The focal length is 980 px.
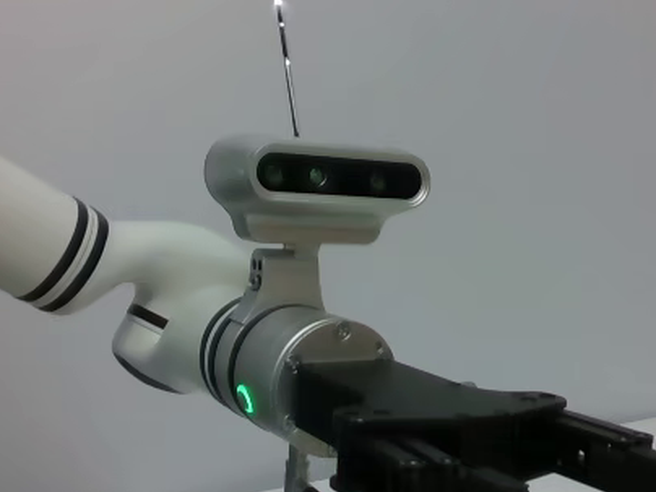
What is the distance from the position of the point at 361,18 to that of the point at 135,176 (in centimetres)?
23.0

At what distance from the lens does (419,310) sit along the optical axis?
862 millimetres

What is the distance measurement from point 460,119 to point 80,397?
1.309ft

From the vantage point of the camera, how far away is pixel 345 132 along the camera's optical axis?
0.85 m

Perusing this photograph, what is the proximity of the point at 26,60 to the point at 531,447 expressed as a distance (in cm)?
59.8

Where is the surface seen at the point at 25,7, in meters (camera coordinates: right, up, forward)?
(-0.239, 0.189, 0.810)

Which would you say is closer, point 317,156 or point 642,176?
point 317,156

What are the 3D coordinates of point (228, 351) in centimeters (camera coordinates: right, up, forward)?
(-4.4, -4.7, 43.6)

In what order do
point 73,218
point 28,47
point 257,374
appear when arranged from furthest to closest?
1. point 28,47
2. point 73,218
3. point 257,374

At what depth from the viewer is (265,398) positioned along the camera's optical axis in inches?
15.90

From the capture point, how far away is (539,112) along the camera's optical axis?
2.821 feet

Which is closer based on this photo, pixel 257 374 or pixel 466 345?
pixel 257 374

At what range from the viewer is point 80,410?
0.83 m

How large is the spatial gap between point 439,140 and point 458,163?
0.03m

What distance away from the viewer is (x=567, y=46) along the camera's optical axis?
2.815 ft

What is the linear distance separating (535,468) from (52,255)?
0.26 metres

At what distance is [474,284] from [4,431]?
1.360ft

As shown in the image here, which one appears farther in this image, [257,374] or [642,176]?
[642,176]

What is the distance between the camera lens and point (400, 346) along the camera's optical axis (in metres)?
0.86

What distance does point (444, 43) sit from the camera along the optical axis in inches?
33.37

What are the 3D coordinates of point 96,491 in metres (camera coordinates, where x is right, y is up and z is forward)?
(-0.194, -0.206, 0.835)

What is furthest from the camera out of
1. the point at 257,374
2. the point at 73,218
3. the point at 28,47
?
the point at 28,47

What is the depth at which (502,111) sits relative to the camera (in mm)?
857
